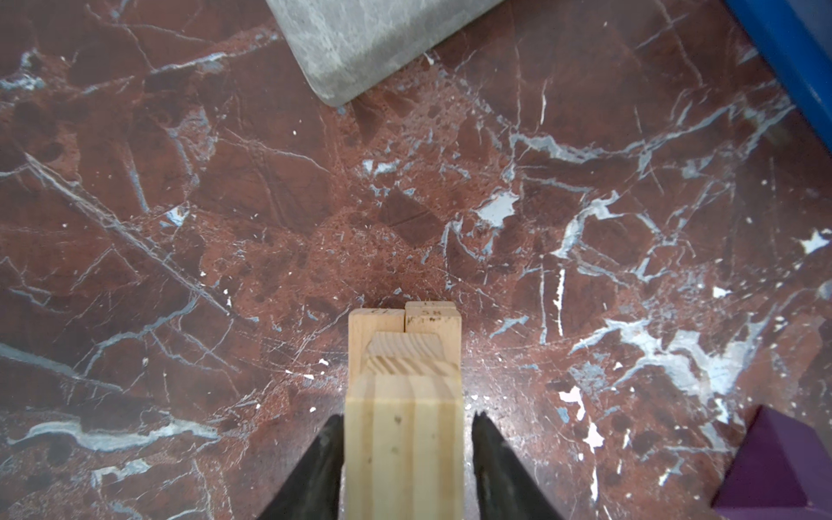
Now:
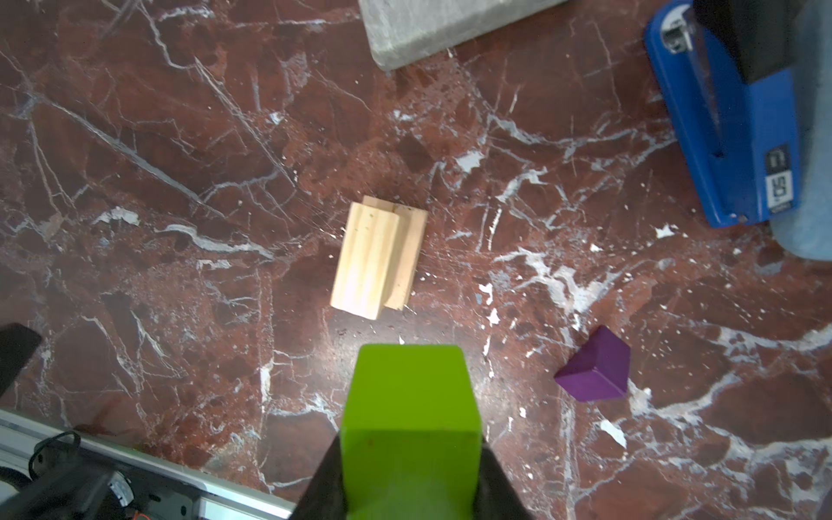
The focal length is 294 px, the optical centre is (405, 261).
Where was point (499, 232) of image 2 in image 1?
[570, 305]
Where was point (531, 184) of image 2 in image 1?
[600, 221]
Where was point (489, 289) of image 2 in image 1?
[576, 395]
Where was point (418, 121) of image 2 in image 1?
[405, 168]
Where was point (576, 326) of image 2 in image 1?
[723, 418]
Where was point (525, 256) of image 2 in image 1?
[618, 331]
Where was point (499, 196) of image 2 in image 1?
[557, 251]
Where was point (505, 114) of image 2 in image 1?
[535, 128]
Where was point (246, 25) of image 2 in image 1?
[100, 87]
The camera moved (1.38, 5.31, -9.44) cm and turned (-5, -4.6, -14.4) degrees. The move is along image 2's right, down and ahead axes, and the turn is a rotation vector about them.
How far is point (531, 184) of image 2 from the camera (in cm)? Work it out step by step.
In image 1: (600, 221)
Lens distortion: small
Corrected for the turn = (600, 221) rotated by (5, 4.6, 14.4) degrees = (645, 248)
Disparity in x = 645 - 531 = 114 px
Pixels from centre = 645 - 405 = 240 px
Depth = (focal length * move right - pixels from centre * move ahead) / disparity = (294 * 1.38 - 240 * (-9.44)) / 114 = (405.72 - (-2265.6)) / 114 = 2671.32 / 114 = 23.4 cm
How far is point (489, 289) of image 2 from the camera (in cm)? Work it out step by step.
In image 1: (576, 395)
Lens distortion: small, but non-square pixels can throw off triangulation
Estimated depth ≈ 24.9 cm
